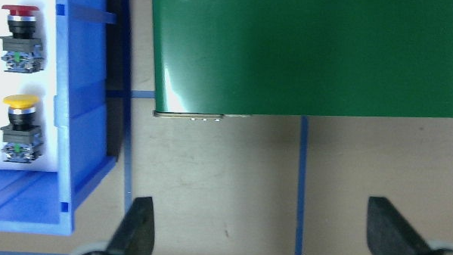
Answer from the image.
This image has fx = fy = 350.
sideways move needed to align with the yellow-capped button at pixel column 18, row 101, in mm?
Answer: Best guess: 269 mm to the left.
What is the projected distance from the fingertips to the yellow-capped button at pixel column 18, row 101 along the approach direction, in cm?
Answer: The yellow-capped button at pixel column 18, row 101: 24.8 cm.
